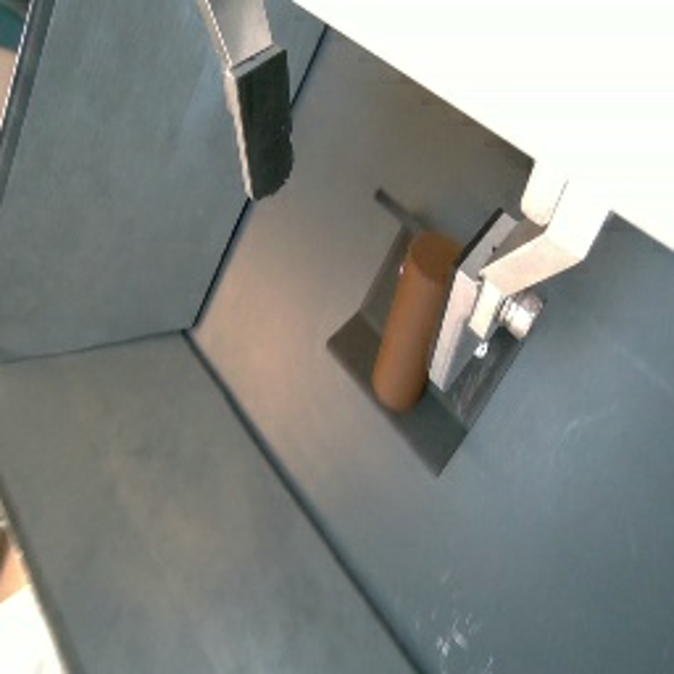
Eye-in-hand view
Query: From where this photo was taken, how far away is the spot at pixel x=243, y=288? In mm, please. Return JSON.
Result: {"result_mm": 436}
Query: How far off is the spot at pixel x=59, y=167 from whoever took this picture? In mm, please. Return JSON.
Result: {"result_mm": 391}
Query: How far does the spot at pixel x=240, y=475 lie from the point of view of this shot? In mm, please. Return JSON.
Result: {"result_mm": 404}
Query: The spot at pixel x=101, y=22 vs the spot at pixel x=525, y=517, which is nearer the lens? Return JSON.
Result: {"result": "spot at pixel x=525, y=517"}
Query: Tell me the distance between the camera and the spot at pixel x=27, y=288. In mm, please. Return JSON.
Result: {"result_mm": 427}
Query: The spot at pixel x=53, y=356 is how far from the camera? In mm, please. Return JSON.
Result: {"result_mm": 453}
